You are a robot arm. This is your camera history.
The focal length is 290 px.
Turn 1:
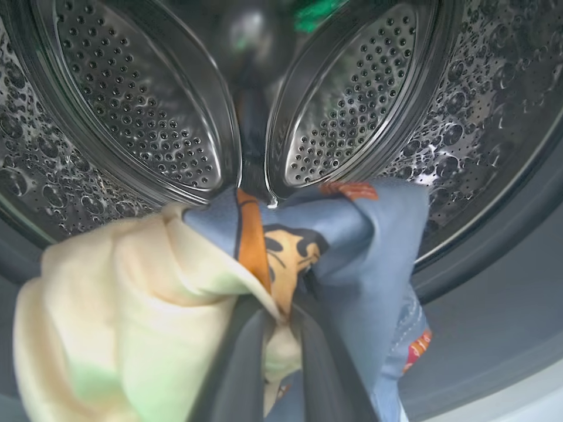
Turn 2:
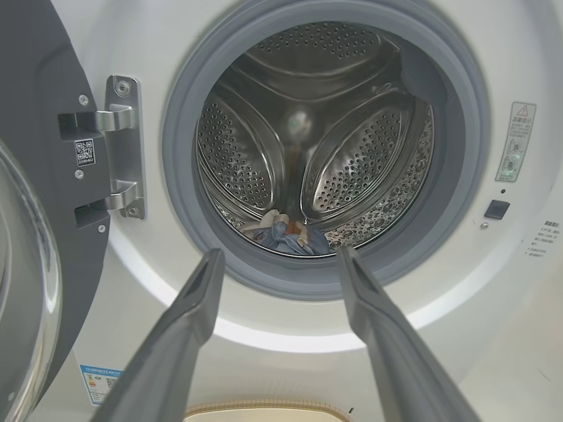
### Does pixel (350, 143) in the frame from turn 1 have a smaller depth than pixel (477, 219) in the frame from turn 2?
nope

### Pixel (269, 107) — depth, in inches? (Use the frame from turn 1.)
12 in

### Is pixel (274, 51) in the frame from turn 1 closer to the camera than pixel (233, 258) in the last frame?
yep

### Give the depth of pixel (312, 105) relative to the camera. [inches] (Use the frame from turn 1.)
12 in

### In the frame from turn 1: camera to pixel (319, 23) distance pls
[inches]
10 in

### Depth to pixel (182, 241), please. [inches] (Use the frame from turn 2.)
12 in

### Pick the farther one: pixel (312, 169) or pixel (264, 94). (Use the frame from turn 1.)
pixel (312, 169)

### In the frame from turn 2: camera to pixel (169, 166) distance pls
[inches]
10 in

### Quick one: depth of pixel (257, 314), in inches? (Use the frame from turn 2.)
14 in

